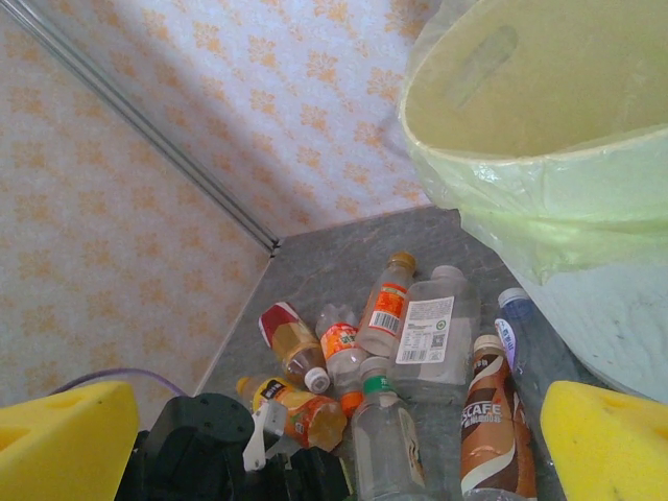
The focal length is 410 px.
Operator: For this image, determine the depth of pixel x=10, y=165. (in m)
Robot: In camera coordinates, pixel x=10, y=165 has a depth of 0.670 m.
Operator: For this image, determine the depth of pixel x=36, y=139. (in m)
Robot: In camera coordinates, pixel x=36, y=139 has a depth of 0.699 m.
Operator: For this image, determine the depth of pixel x=231, y=193. (in m)
Robot: In camera coordinates, pixel x=231, y=193 has a depth of 0.929 m.
Operator: For this image, determine the depth of pixel x=297, y=168. (in m)
Robot: In camera coordinates, pixel x=297, y=168 has a depth of 0.773 m.
Operator: For this image, determine the depth of pixel x=508, y=141. (in m)
Robot: In camera coordinates, pixel x=508, y=141 has a depth of 0.358 m.
Operator: For this image, determine the depth of pixel x=325, y=229. (in m)
Robot: In camera coordinates, pixel x=325, y=229 has a depth of 0.865 m.
Operator: How far does the camera sit from pixel x=414, y=34 in m?
Robot: Pixel x=414, y=34 appears at a camera distance of 0.490 m.
